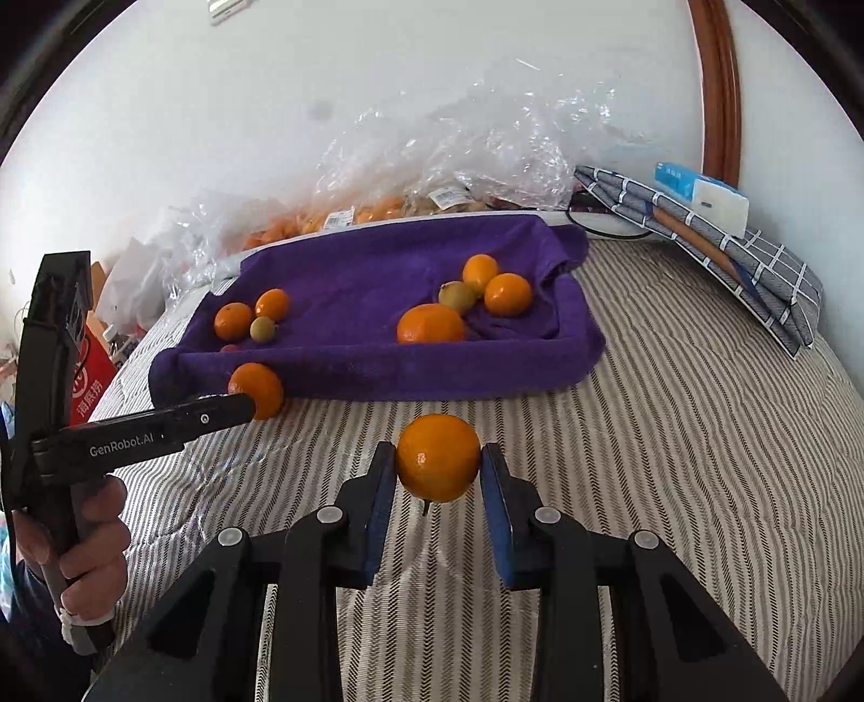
Input: I'm about to grab the smaller orange @ (508, 296). How wide is it?
[A] 3.4 cm
[B] 1.7 cm
Output: A
Input: Is the purple towel @ (352, 283) farther from the camera than the small yellow fruit @ (457, 296), or is it the other way around?
[A] the small yellow fruit
[B] the purple towel
Output: B
